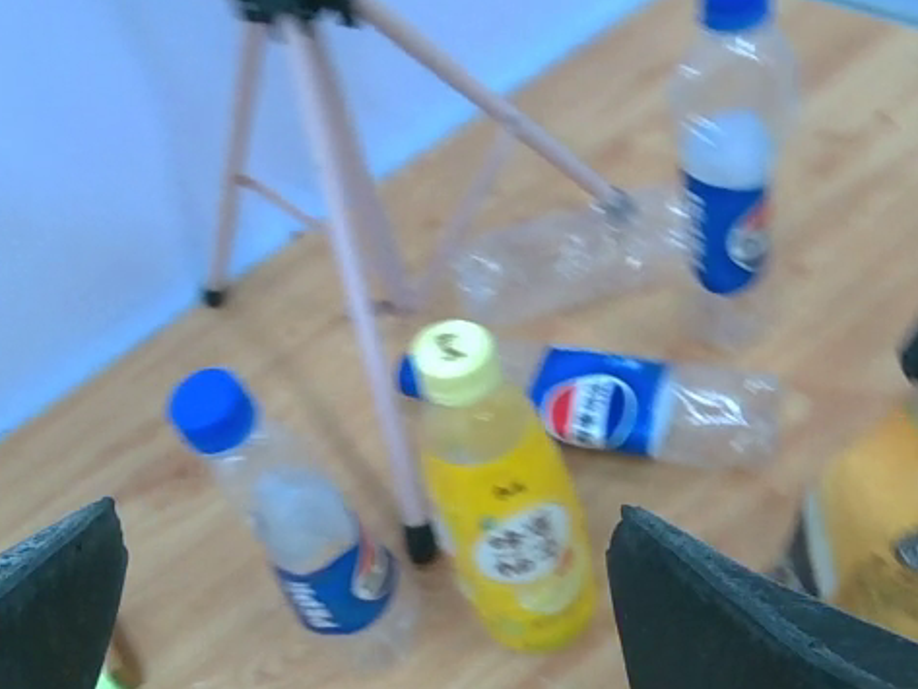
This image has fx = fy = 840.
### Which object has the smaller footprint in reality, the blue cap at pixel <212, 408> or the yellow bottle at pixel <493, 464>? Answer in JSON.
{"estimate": "blue cap"}

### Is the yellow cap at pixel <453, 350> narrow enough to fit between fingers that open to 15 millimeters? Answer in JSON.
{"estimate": false}

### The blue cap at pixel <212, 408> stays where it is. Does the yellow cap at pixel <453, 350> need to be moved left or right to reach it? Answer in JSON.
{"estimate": "left"}

